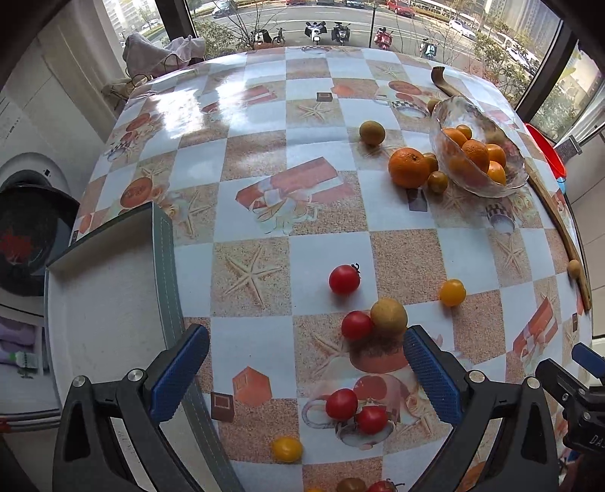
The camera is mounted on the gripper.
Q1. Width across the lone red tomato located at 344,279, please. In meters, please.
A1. 0.023 meters

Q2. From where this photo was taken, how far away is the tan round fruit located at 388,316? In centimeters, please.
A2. 14.5 centimeters

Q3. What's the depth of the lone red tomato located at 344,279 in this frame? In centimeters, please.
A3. 16.1 centimeters

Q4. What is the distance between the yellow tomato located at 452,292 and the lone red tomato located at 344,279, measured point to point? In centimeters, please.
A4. 8.8 centimeters

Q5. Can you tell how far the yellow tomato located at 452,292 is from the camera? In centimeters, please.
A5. 15.5 centimeters

